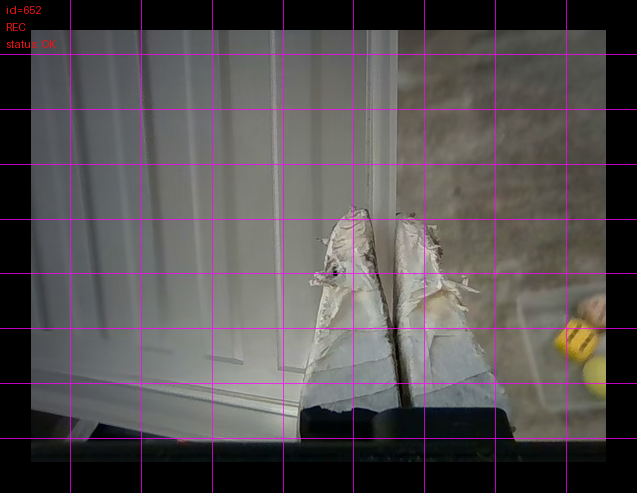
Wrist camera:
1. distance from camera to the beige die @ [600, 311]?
Maybe 59.1 centimeters.
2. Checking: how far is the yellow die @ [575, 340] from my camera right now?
Its depth is about 58.6 centimeters.
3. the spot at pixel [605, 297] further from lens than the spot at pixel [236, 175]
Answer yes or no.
Yes.
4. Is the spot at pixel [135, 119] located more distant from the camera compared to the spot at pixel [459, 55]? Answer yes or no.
No.
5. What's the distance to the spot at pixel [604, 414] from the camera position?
58.7 centimeters or so.
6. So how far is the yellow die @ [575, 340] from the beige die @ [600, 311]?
Roughly 6.5 centimeters.
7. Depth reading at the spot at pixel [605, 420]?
Approximately 58.4 centimeters.
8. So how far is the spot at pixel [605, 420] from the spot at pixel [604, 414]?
Looks like 0.9 centimeters.
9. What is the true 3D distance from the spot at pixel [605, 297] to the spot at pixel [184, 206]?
About 67.5 centimeters apart.
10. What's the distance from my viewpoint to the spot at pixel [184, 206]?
Close to 20.8 centimeters.
